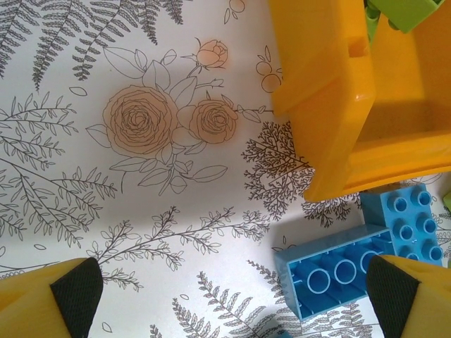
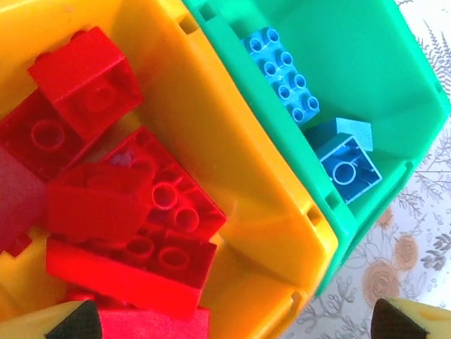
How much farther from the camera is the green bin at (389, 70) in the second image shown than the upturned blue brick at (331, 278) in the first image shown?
0.048 meters.
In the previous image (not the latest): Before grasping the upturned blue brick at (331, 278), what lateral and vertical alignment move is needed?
Right: 0.056 meters, then down: 0.050 meters.
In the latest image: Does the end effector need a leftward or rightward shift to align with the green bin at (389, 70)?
Right.
